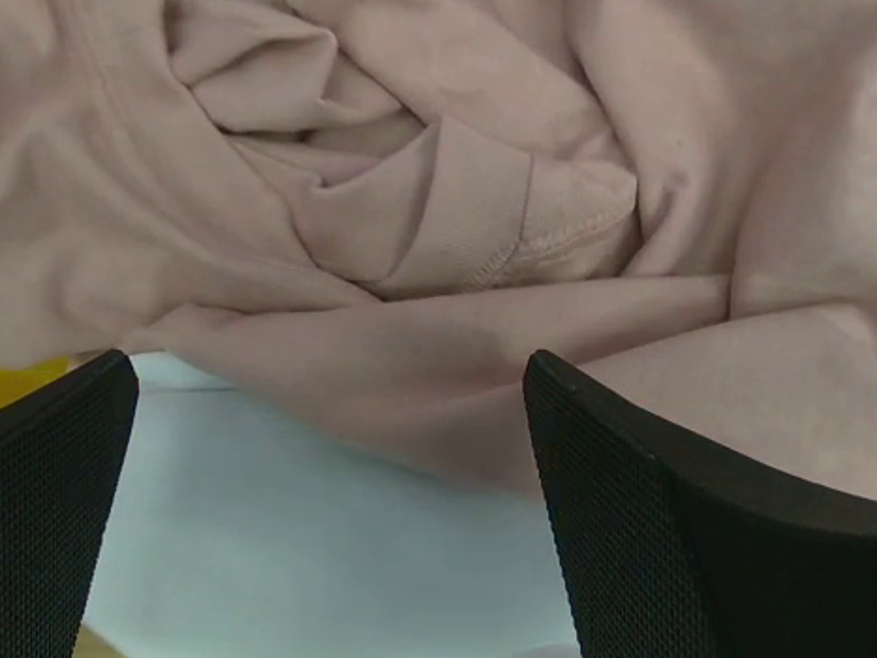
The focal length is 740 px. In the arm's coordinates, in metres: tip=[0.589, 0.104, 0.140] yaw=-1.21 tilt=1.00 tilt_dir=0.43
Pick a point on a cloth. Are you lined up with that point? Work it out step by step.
Cloth: at (303, 115)
Spot straight below the gripper: (334, 366)
Error right in the picture ≈ -0.007 m
Error up in the picture ≈ 0.059 m
Picture right, in the arm's axes = (cos(yaw), sin(yaw)) = (cos(-1.21), sin(-1.21)) = (0.353, -0.936)
Picture up, in the arm's axes = (-sin(yaw), cos(yaw)) = (0.936, 0.353)
Move = error right × picture right + error up × picture up = -0.007 × (0.353, -0.936) + 0.059 × (0.936, 0.353) = (0.053, 0.027) m
New position = tip + move = (0.589, 0.104) + (0.053, 0.027) = (0.642, 0.131) m
Length of the move = √(0.053² + 0.027²) = 0.059 m
Lined up (within 0.02 m)? 0.059 ≥ 0.02, so no
